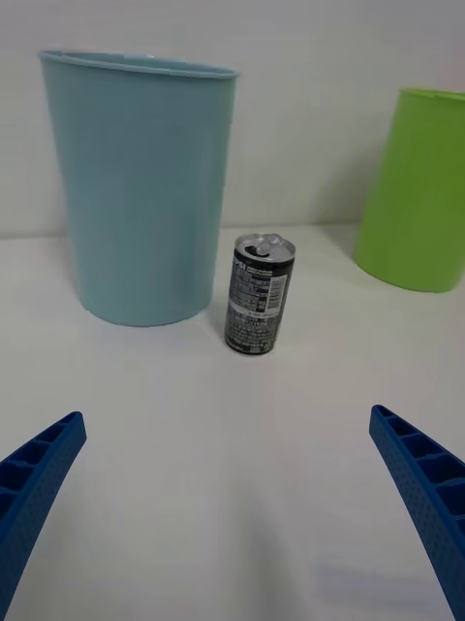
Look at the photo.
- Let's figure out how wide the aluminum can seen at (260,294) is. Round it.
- Approximately 5 centimeters
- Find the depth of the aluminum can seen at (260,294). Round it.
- Approximately 32 centimeters
